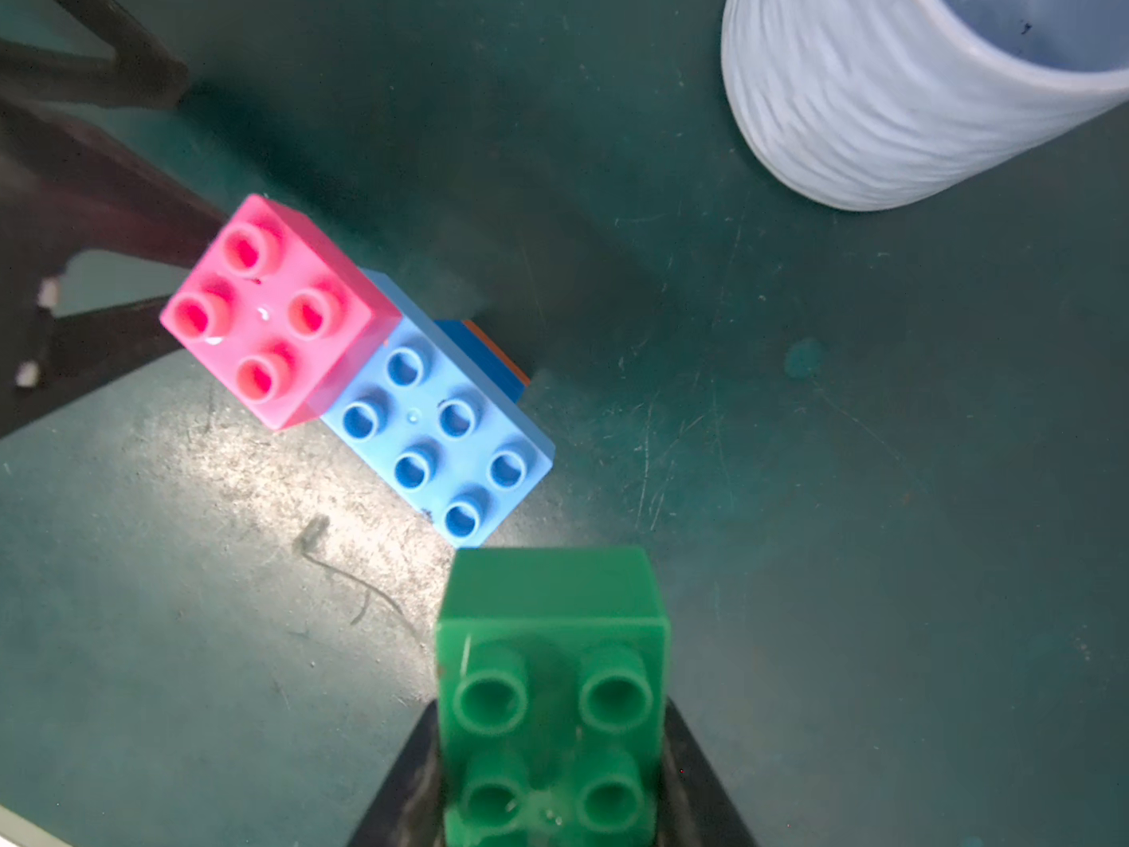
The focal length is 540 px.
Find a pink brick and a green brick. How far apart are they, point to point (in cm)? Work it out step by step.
Pink brick: at (276, 311), depth ~ 10.9 cm
Green brick: at (552, 621), depth ~ 6.9 cm
Offset across the image ~ 7.1 cm
Depth offset = 10.9 - 6.9 = 4.0 cm
Distance = sqrt(offset across the image**2 + depth offset**2) = sqrt(7.1**2 + 4.0**2) = 8.1 cm
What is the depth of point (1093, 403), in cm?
20.0
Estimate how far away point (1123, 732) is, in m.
0.22
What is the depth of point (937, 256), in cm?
19.5
